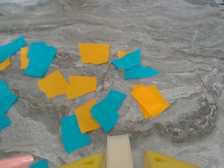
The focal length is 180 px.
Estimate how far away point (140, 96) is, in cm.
31.4
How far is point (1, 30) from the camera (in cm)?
41.3
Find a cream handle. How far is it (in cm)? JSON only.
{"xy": [119, 156], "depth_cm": 9.6}
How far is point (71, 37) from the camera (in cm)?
40.1
